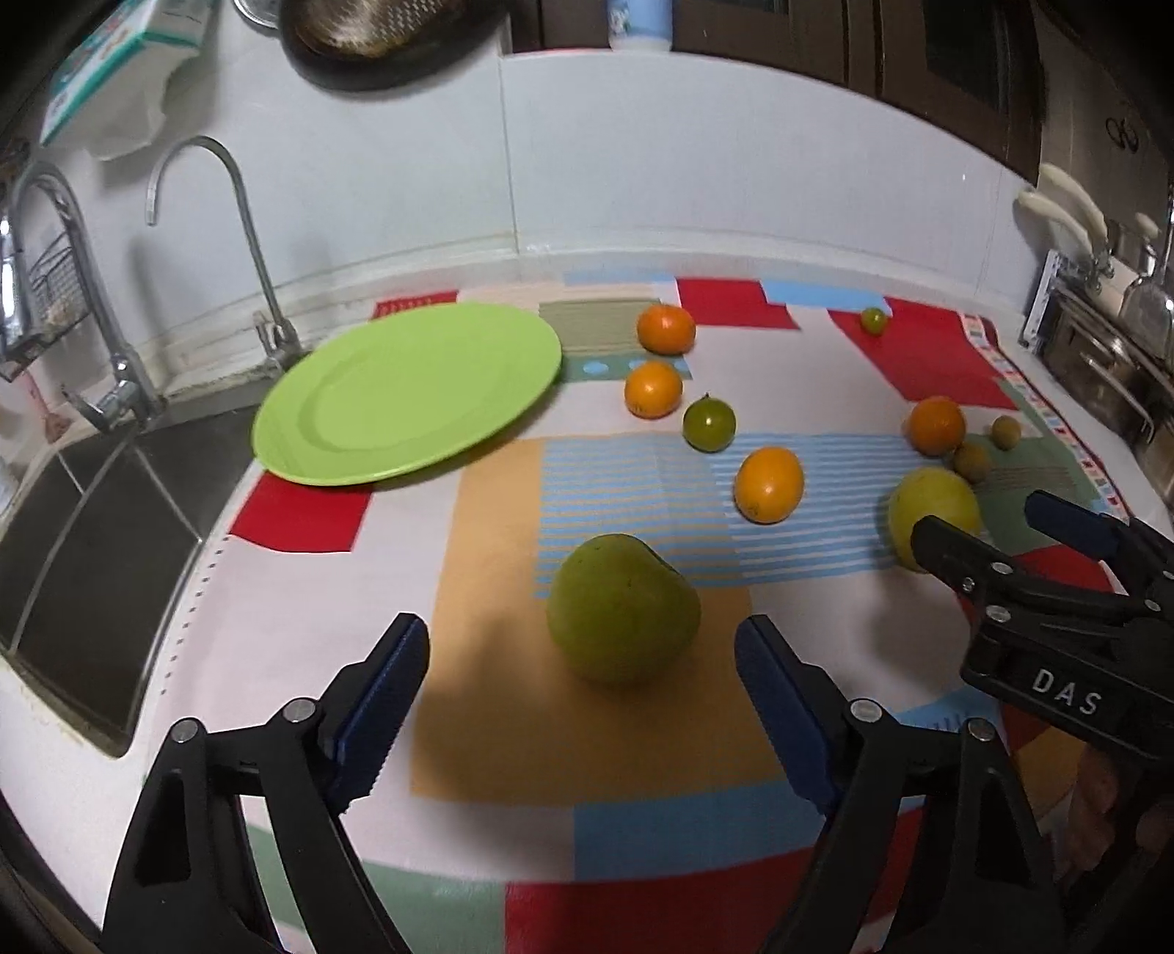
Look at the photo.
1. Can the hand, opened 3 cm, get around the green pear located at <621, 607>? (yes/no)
no
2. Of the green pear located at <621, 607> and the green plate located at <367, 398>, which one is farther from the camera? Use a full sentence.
Out of the green plate located at <367, 398> and the green pear located at <621, 607>, the one further from the camera is the green plate.
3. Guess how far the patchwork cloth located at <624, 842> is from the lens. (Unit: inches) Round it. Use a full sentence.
From where the picture was taken, the patchwork cloth located at <624, 842> is about 4 in away.
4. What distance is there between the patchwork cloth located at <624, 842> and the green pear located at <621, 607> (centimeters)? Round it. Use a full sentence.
The 3D distance between the patchwork cloth located at <624, 842> and the green pear located at <621, 607> comes to 8 cm.
